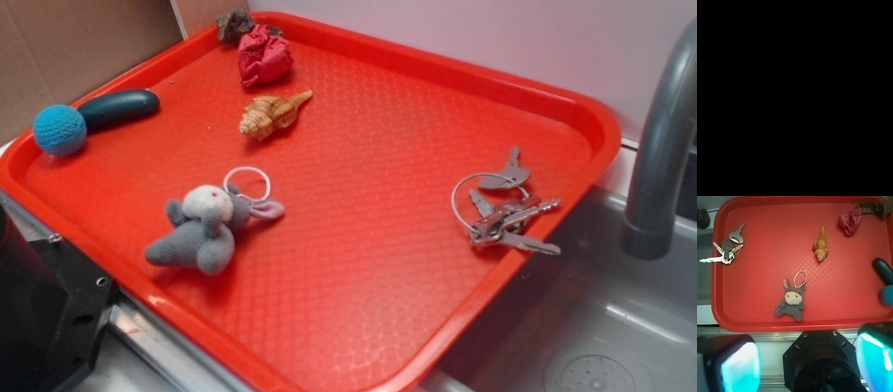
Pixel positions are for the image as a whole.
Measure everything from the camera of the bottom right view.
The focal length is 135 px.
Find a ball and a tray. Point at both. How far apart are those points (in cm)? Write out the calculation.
Ball: pixel (890, 295), depth ≈ 25.9 cm
Tray: pixel (718, 302), depth ≈ 27.0 cm
Offset in the image plane ≈ 35.0 cm
Depth offset = 27.0 - 25.9 = 1.1 cm
Total distance = √(offset in the image plane² + depth offset²) = √(35.0² + 1.1²) = 35.0 cm
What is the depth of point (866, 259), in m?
0.30
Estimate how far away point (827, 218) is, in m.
0.30
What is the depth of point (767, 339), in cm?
27.9
